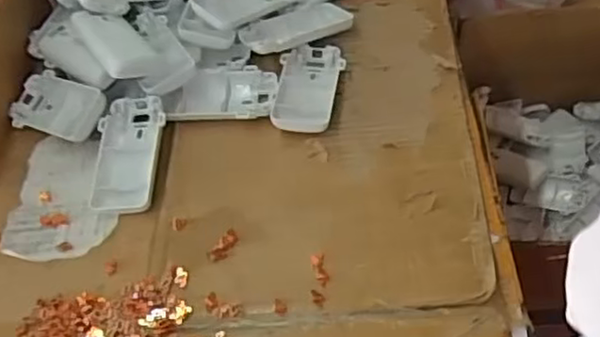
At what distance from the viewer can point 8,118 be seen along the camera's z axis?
21.77 inches

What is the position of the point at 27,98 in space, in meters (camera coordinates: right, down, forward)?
(-0.222, -0.057, 0.569)

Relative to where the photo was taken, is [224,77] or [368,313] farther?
[224,77]

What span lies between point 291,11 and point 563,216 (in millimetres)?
408

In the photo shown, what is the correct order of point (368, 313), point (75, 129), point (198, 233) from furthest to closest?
point (75, 129) → point (198, 233) → point (368, 313)

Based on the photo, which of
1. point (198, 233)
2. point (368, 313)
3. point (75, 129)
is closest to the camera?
point (368, 313)

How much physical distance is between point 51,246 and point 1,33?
19.7 cm

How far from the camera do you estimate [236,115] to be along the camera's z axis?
1.689 ft

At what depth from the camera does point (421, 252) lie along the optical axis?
434 millimetres

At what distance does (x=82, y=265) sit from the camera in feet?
1.543

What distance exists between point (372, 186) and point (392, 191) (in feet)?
0.051

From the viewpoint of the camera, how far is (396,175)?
18.63 inches

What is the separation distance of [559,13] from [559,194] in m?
0.217

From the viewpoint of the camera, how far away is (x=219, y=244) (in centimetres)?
45.6

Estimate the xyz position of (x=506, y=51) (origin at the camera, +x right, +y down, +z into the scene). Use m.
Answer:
(0.261, -0.148, 0.803)

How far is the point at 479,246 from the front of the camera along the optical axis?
1.406 ft

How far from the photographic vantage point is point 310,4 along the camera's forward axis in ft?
1.907

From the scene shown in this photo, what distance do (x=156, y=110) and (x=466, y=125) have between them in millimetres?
237

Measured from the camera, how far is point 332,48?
54.8 centimetres

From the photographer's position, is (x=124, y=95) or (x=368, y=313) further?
(x=124, y=95)

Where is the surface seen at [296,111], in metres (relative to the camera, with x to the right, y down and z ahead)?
(-0.001, -0.043, 0.506)

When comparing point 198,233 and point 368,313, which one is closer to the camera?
point 368,313

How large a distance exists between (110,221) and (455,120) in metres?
0.269
